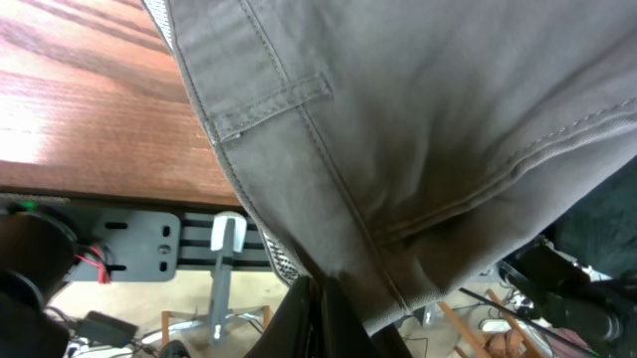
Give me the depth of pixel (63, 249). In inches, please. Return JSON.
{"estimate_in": 8.0}
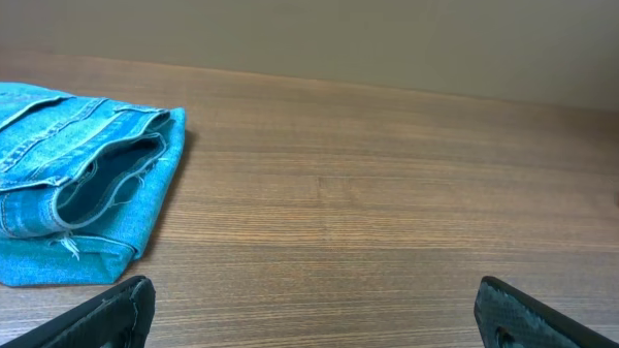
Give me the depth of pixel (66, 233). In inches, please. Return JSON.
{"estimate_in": 9.6}
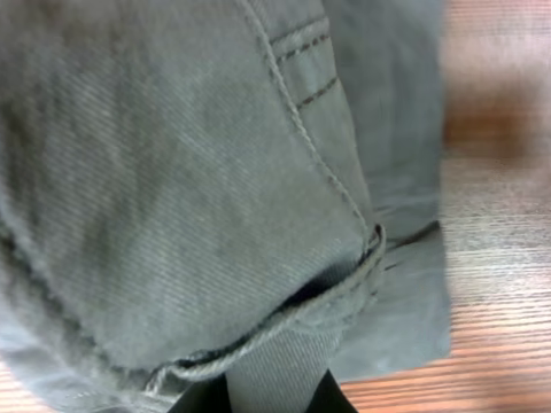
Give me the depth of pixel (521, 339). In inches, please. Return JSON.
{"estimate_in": 11.6}
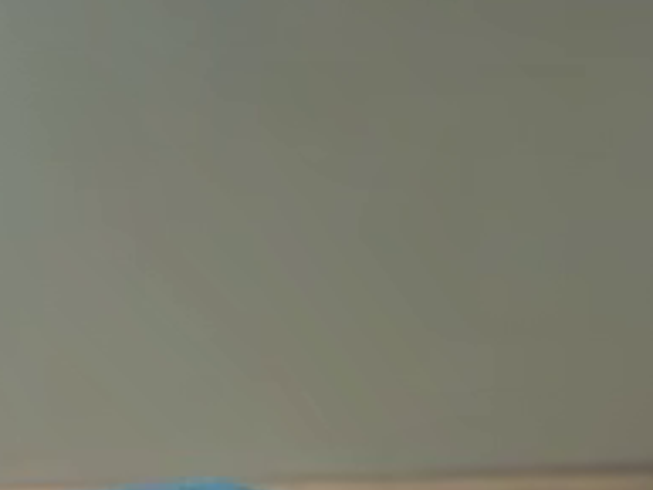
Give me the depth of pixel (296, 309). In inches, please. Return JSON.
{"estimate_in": 29.5}
